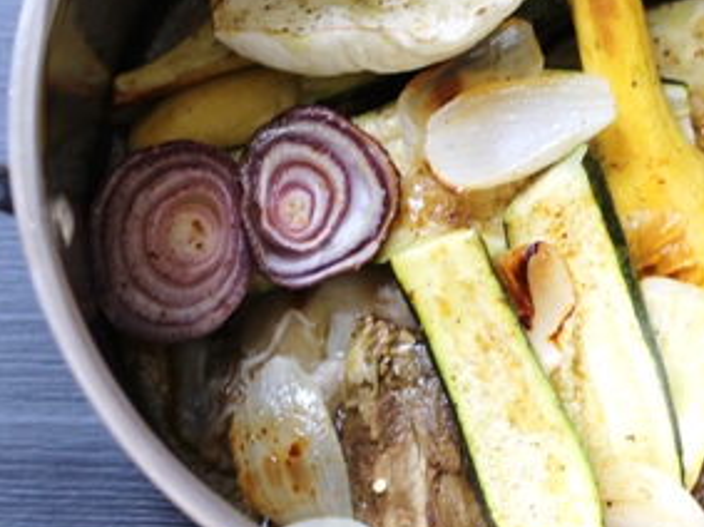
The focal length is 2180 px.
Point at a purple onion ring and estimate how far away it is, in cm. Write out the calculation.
Pixel: (170, 242)
Edge pixels: (162, 341), (177, 142)
Span in pixels = √((177 − 162)² + (341 − 142)²) = 200 px
True span ≈ 5.2 cm
Distance from the camera = focal length × true span ÷ span in pixels = 2180 × 5.2 ÷ 200 = 56.7 cm
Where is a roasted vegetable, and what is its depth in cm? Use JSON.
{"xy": [672, 157], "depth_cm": 58.3}
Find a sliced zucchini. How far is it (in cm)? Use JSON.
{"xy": [511, 423], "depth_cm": 56.0}
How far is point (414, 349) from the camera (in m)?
0.572
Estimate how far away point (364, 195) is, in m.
0.577
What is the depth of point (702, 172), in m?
0.585
